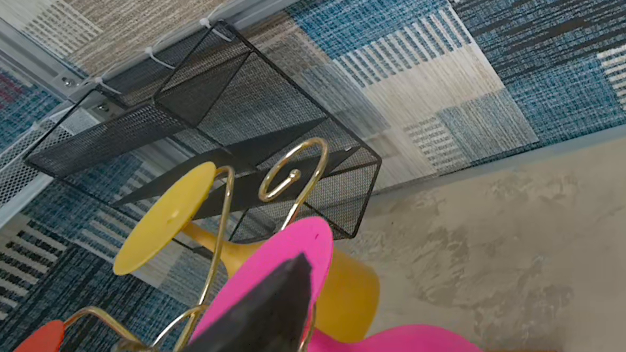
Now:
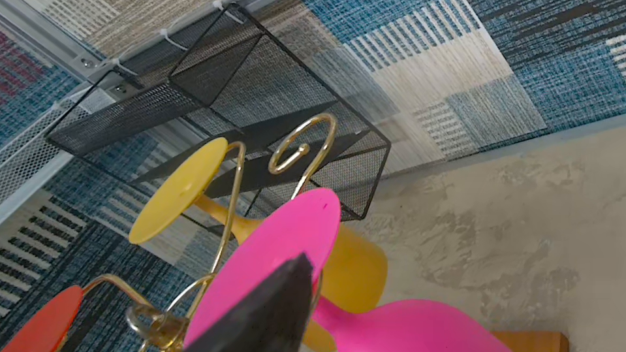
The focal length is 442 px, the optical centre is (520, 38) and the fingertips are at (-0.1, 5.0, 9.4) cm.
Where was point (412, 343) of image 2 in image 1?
out of view
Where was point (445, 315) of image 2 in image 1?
[439, 338]
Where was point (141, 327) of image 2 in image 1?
out of view
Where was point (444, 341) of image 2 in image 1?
out of view
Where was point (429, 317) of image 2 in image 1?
[424, 341]
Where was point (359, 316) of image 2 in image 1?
[353, 345]
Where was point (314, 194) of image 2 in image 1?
[306, 224]
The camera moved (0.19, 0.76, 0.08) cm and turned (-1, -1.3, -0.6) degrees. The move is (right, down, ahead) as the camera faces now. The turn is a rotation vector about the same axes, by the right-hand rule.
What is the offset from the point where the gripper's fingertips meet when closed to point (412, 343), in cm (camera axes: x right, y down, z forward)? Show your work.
Match in image 1: out of view, so can't triangulate
Depth by eye ≈ 21.7 cm
Right of the camera ≈ -5.3 cm
Down from the camera ≈ 14.0 cm
From the fingertips = (right, down, depth) - fingertips = (-5.3, 14.0, 21.7) - (-0.1, 5.0, 9.4) = (-5.2, 9.0, 12.3) cm
Between the fingers? no
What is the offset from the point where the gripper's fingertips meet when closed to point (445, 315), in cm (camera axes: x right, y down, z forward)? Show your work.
Match in image 1: (439, 338)
Lens distortion: small, but non-square pixels can throw off triangulation
Depth by eye ≈ 23.9 cm
Right of the camera ≈ -4.1 cm
Down from the camera ≈ 14.1 cm
From the fingertips = (right, down, depth) - fingertips = (-4.1, 14.1, 23.9) - (-0.1, 5.0, 9.4) = (-4.0, 9.1, 14.5) cm
Between the fingers? no
